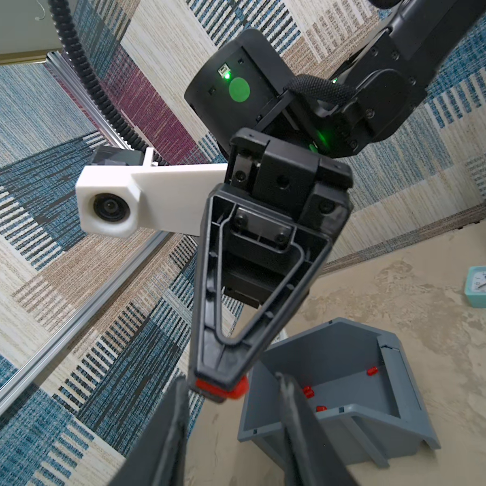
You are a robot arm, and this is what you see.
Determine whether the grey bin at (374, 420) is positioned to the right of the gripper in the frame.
yes
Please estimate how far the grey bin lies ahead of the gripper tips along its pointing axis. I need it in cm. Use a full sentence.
Depth-wise, along the approach, the grey bin lies in front of the fingers by 13.4 centimeters.
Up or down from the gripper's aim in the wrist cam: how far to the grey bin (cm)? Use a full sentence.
On the wrist cam picture, the grey bin is away from where the fingers aim, vertically, by 24.3 centimeters down.
